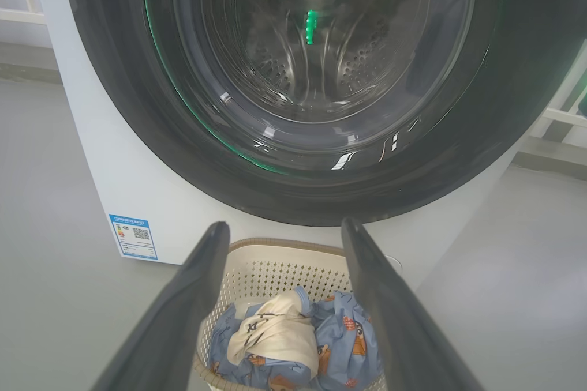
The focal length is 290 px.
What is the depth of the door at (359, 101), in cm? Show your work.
Physical size ≈ 44.7 cm
Endpoints: (112, 101), (548, 101)
Size in the image = 548 - 112 = 436 px
Depth = focal length · physical size / size in the image = 290 · 44.7 / 436 = 29.7 cm
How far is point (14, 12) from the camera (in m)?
0.983
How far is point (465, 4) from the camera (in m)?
0.259
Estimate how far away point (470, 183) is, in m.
0.397
